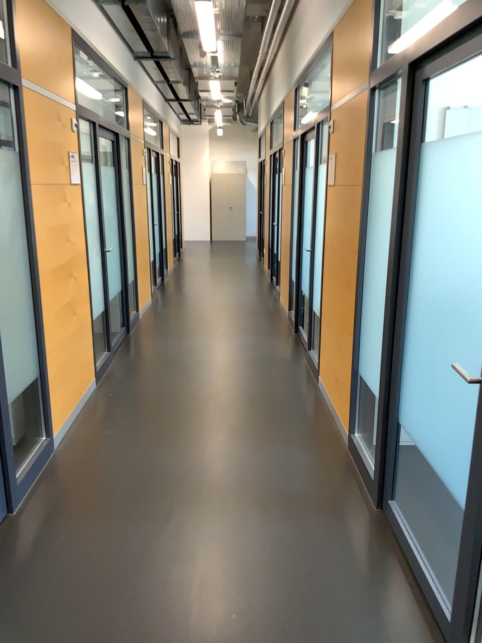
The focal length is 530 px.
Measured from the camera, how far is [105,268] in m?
4.69

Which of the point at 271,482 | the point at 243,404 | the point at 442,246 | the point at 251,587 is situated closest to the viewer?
the point at 442,246

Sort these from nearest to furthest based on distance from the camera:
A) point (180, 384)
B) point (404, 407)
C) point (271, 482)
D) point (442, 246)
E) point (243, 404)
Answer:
point (442, 246)
point (404, 407)
point (271, 482)
point (243, 404)
point (180, 384)

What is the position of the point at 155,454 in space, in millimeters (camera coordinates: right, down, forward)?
(-501, 832, 3166)

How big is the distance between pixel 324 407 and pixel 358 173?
67.1 inches

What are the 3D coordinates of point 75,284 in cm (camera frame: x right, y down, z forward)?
(-112, -21, 361)

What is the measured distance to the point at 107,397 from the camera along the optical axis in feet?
13.2

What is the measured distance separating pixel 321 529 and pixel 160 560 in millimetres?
748

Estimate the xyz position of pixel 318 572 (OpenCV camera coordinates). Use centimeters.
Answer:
(33, 107, 221)

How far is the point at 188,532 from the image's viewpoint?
2.46 meters

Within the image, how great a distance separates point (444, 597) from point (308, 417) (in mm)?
1699

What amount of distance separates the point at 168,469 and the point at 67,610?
3.46 ft

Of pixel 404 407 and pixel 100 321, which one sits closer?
pixel 404 407

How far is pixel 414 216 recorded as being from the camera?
2.30 m

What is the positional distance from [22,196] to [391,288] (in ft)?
6.39

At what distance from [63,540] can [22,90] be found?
225cm

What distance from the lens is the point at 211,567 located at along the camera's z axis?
7.32 ft

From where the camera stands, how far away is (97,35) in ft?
14.3

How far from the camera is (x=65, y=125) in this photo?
3.41 m

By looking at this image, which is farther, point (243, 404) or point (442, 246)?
point (243, 404)

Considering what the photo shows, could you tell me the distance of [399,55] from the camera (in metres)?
2.12

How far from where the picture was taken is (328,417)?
12.1 feet

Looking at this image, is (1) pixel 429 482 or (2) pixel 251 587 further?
(1) pixel 429 482
